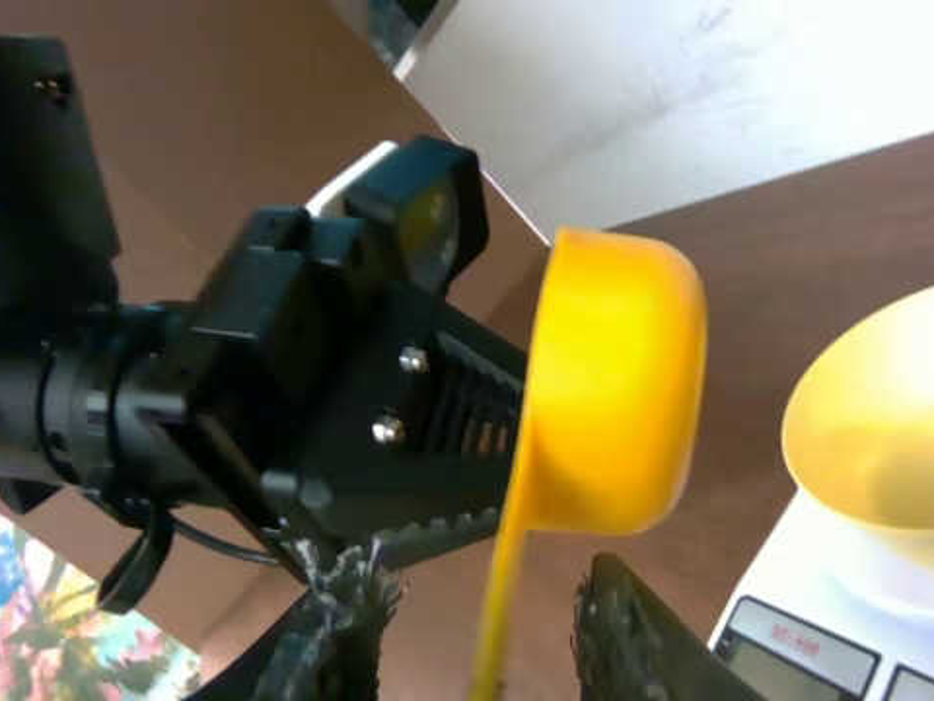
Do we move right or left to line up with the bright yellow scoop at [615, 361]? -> right
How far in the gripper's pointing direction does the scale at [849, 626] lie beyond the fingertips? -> 11.0 cm
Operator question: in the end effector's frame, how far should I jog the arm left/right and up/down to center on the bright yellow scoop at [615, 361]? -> right by 2.2 cm; up by 2.3 cm
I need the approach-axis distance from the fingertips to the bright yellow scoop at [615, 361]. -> 2.8 cm
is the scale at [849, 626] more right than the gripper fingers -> yes
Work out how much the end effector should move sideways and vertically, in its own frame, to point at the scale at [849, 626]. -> right by 14.3 cm; down by 13.2 cm
